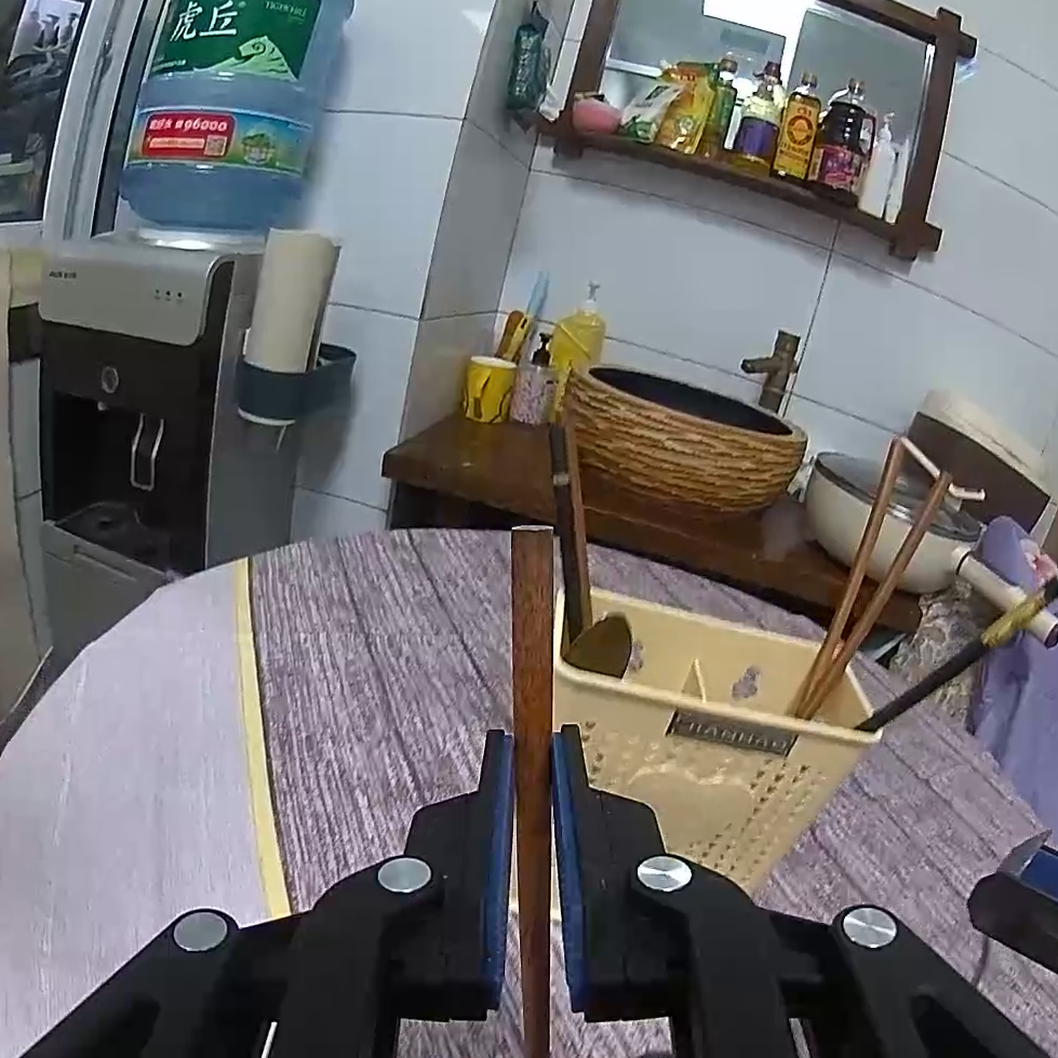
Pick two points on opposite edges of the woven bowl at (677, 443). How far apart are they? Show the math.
Physical size ≈ 33.1 cm
Edge pixels: (569, 413), (793, 475)
Size in pixels = √((793 − 569)² + (475 − 413)²) = 232 px
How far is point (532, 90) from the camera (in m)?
0.800
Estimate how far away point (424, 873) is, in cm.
7.3
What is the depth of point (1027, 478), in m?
0.896
